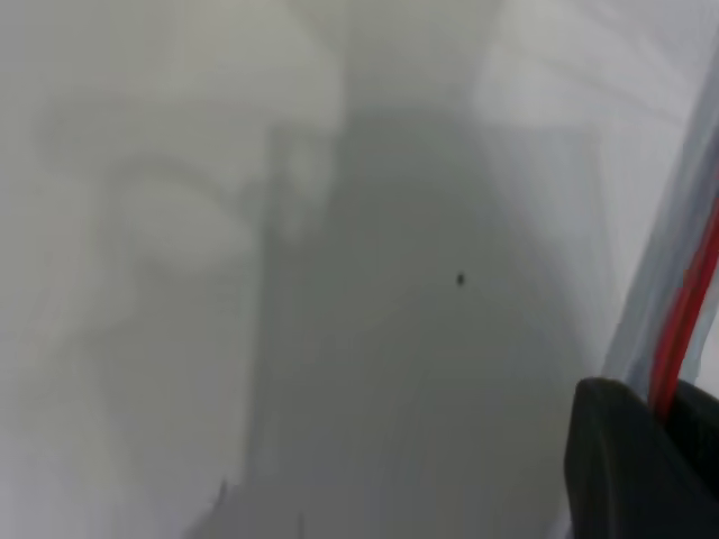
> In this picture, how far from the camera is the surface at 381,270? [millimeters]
255
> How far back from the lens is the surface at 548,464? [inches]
10.3
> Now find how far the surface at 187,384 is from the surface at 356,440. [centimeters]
5.9
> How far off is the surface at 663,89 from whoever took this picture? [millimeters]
394
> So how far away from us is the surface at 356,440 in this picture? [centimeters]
22.7
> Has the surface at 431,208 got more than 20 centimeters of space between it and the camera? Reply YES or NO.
YES
